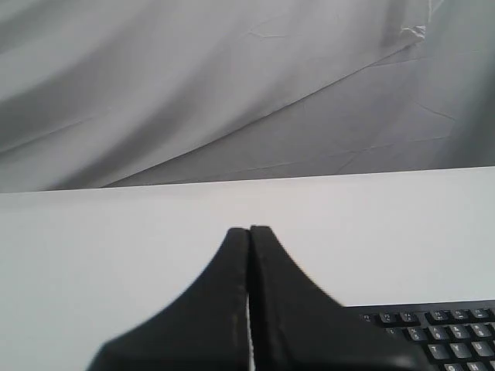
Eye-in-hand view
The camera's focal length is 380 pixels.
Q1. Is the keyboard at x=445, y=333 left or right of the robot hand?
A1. With respect to the fingers, the keyboard at x=445, y=333 is located on the right.

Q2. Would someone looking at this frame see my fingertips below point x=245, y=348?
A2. No.

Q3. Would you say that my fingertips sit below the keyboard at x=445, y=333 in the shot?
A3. No.

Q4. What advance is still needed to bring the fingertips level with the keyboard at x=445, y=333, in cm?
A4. Looking down the gripper's axis, the fingertips are behind the keyboard at x=445, y=333 by 7.7 cm.

